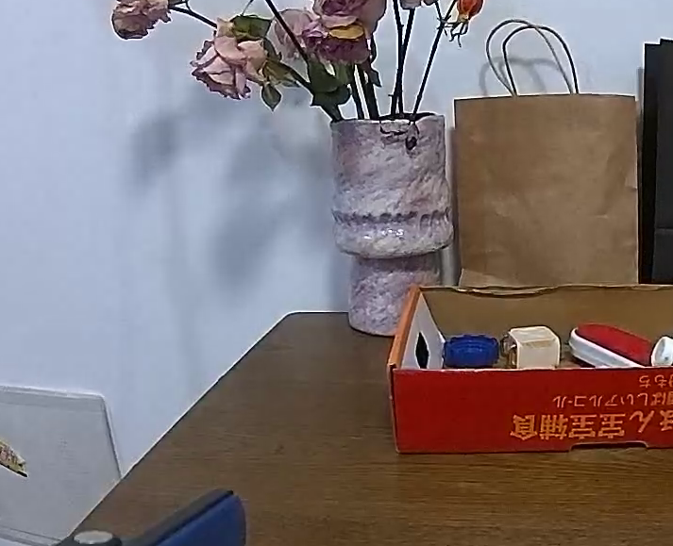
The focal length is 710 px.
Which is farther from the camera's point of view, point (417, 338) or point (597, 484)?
point (417, 338)

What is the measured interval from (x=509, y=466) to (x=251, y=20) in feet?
1.704

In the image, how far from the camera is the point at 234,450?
548 millimetres

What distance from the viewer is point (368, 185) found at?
28.67 inches

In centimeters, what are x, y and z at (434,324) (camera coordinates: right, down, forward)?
(9.9, 5.2, 70.7)

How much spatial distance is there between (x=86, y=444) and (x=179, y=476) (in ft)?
2.164

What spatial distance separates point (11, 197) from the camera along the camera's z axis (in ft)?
3.365

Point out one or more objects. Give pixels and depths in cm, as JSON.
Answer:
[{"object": "brown wooden tabletop", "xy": [476, 522], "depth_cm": 42.0}, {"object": "red box", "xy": [603, 386], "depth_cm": 47.1}]

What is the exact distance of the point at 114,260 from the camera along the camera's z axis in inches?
39.19

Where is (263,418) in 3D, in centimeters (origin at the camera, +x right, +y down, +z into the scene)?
(-6.5, 12.5, 60.3)

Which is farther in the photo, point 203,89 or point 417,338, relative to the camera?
point 203,89

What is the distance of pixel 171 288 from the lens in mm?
979

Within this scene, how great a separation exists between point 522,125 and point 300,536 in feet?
1.672

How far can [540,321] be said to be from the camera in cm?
69.5

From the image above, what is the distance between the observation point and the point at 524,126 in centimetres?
74.1

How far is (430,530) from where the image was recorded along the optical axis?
16.42 inches

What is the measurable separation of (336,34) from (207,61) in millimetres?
124

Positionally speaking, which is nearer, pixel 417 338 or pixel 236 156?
pixel 417 338
